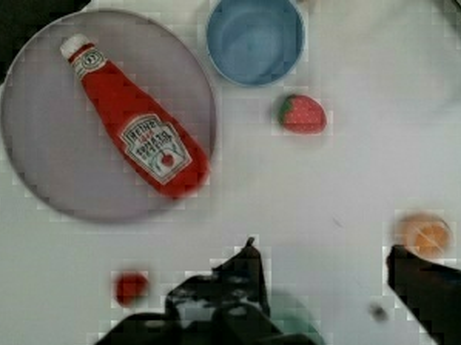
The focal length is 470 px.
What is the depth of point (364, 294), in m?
0.56
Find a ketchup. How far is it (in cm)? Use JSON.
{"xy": [136, 127], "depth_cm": 48.5}
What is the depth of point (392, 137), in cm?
56.3
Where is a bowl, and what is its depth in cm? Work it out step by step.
Position in the image: (255, 39)
Edges: (207, 43), (302, 43)
Size in pixels = 302 - 207 = 95 px
True size ≈ 10.8 cm
Distance from the camera = focal length × true size / size in pixels = 470 × 10.8 / 95 = 53.4 cm
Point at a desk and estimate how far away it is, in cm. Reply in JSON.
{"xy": [364, 193], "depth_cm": 56.1}
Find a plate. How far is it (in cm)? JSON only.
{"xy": [48, 170], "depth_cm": 53.9}
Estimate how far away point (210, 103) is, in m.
0.55
